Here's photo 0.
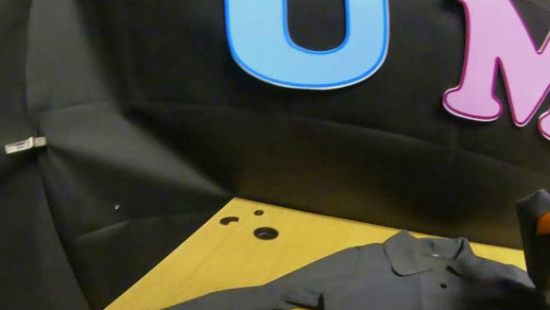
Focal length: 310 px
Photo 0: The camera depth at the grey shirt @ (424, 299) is 0.388 m.
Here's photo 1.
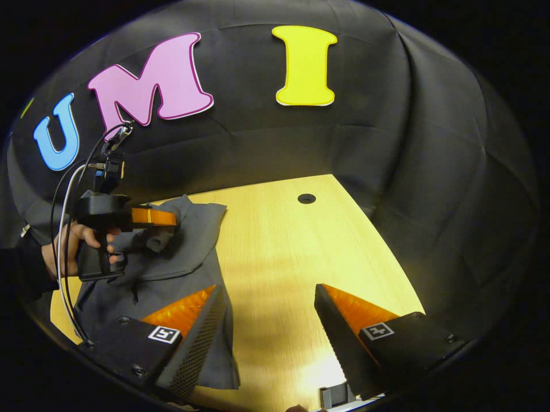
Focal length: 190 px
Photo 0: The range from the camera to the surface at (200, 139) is 0.676 m.
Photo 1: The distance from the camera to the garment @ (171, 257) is 0.403 m.
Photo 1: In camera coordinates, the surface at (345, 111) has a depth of 0.483 m.
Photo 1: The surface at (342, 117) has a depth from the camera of 0.498 m.
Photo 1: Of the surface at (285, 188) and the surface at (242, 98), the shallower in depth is the surface at (242, 98).
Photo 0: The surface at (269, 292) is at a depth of 0.419 m.
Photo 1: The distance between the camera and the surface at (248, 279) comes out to 0.360 m.
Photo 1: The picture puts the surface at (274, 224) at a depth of 0.500 m.
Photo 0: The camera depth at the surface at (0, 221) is 0.442 m.
